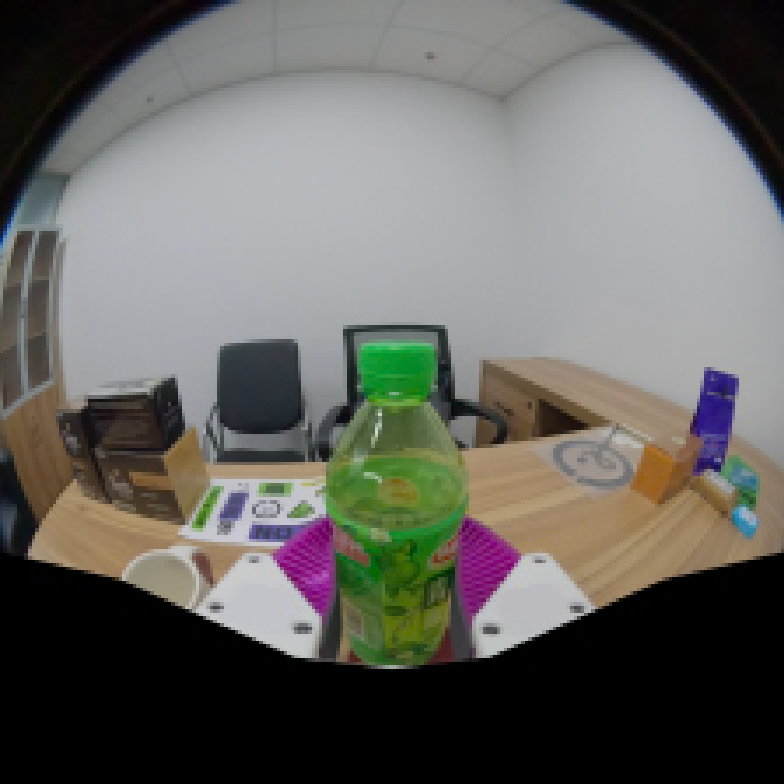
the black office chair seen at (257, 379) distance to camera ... 120.5 cm
